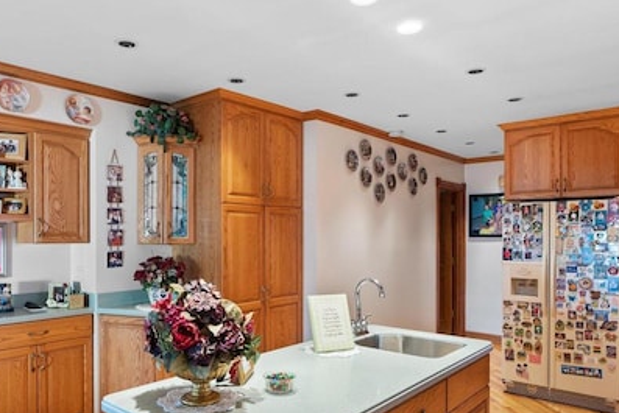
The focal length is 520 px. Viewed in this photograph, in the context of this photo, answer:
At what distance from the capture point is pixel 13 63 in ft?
10.5

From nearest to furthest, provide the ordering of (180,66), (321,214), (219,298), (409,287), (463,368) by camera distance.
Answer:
1. (219,298)
2. (463,368)
3. (180,66)
4. (321,214)
5. (409,287)

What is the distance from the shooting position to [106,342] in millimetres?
3569

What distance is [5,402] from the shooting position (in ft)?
10.1

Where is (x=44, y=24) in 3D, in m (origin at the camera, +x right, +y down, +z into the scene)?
(-1.36, -0.93, 2.62)

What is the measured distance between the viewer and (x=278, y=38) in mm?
2869

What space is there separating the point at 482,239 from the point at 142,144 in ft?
15.4

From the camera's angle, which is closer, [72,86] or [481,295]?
[72,86]

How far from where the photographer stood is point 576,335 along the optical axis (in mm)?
4394

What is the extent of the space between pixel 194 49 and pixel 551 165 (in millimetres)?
3278

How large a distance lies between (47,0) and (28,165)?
1.44 metres

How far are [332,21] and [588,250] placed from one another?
3.02 meters

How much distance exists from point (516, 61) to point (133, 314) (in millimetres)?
2968

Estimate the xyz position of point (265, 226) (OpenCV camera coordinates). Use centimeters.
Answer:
(-36, 17, 416)

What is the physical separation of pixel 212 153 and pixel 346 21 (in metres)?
1.57

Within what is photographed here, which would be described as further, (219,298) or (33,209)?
(33,209)

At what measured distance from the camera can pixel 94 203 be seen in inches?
145

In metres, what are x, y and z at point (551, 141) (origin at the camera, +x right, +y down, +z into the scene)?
(2.10, -0.56, 4.71)

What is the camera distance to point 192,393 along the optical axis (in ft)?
5.25

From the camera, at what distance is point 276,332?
4.19m

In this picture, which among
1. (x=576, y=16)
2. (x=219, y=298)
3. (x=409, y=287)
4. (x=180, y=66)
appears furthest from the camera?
(x=409, y=287)

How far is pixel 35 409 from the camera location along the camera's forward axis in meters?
3.22

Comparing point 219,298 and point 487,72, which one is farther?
point 487,72
